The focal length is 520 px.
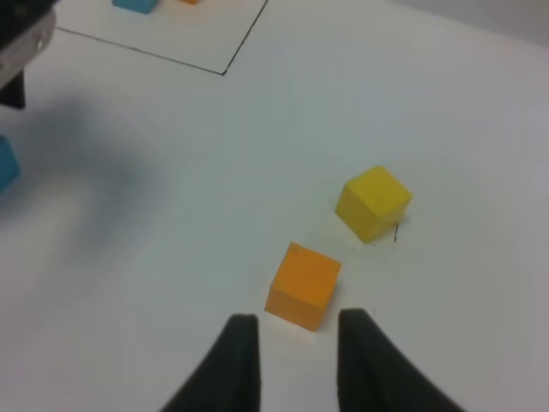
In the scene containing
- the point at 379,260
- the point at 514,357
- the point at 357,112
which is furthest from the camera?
the point at 357,112

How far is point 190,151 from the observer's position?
0.469m

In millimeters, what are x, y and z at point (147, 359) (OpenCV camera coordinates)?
(-86, 101, 349)

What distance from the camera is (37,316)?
35.9 centimetres

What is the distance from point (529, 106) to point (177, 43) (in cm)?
38.9

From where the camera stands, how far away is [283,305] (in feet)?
1.214

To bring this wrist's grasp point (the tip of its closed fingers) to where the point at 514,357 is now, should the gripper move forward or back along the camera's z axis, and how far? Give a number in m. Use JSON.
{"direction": "back", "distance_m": 0.028}

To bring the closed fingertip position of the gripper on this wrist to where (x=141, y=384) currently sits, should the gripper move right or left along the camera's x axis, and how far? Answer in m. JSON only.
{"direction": "left", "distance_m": 0.031}

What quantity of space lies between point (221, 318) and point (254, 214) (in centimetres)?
9.8

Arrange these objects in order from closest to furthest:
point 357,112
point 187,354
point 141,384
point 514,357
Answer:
point 514,357
point 141,384
point 187,354
point 357,112

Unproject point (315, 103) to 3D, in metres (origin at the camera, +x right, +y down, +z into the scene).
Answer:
(0.040, -0.105, 0.532)

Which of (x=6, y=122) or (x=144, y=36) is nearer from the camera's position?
(x=6, y=122)

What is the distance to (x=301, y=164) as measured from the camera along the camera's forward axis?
479 mm

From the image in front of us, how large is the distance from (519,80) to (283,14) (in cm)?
28.3

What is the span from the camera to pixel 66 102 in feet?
1.588

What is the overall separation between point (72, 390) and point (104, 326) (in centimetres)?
29.2

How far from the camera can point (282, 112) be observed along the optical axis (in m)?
0.518

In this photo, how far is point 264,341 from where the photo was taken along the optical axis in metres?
0.371

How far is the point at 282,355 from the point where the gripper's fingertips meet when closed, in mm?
258

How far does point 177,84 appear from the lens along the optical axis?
1.707 feet

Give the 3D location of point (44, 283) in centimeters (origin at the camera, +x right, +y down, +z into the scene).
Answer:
(-16.5, 5.5, 37.4)

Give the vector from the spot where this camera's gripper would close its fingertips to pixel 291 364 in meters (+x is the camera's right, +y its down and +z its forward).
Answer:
(0.008, 0.080, 0.244)

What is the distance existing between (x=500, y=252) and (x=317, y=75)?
256 mm

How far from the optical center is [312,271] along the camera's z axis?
366 millimetres

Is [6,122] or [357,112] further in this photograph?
[357,112]

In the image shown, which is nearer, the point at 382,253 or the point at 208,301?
the point at 208,301

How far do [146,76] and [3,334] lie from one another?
279 mm
